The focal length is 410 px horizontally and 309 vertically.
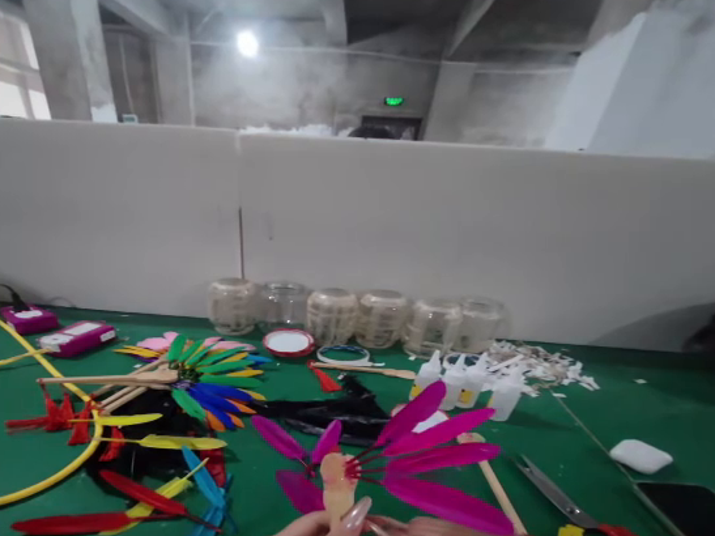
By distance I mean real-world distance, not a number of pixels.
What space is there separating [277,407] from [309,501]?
8.60 inches

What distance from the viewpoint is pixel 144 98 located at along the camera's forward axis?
7.08 m

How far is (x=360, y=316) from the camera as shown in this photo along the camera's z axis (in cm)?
67.3

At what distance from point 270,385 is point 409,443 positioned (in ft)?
1.07

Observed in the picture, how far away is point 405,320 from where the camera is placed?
672 millimetres

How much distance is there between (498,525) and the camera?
169 mm

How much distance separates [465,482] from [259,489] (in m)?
0.20

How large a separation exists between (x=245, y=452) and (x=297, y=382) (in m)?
0.17

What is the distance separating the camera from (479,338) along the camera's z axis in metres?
0.72

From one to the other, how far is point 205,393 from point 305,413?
129 mm

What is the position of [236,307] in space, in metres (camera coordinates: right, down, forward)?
(-0.208, 0.088, 0.686)

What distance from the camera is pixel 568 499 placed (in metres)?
0.35

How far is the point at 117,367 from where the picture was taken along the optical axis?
53.1 cm

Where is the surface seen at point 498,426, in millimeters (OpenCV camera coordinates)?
(176, 256, 484)

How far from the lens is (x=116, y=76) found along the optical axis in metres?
6.70

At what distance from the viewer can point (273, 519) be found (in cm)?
28.3

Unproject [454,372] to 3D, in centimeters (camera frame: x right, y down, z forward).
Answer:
(12.1, 17.0, 50.0)

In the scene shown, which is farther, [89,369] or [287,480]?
[89,369]

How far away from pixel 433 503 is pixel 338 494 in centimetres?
7.2
